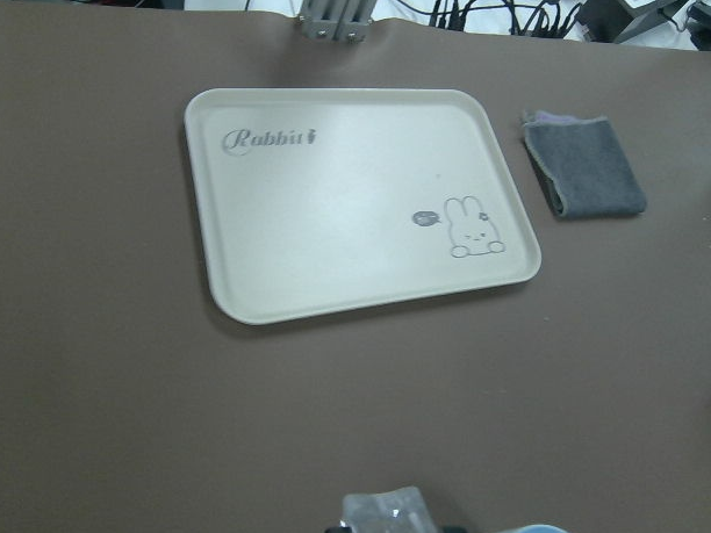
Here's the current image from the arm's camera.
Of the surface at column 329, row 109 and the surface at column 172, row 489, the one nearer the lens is the surface at column 172, row 489.
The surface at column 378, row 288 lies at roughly 45.6 cm from the camera.
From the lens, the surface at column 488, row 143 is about 56.7 cm away.
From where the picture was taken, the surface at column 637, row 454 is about 46.9 cm away.
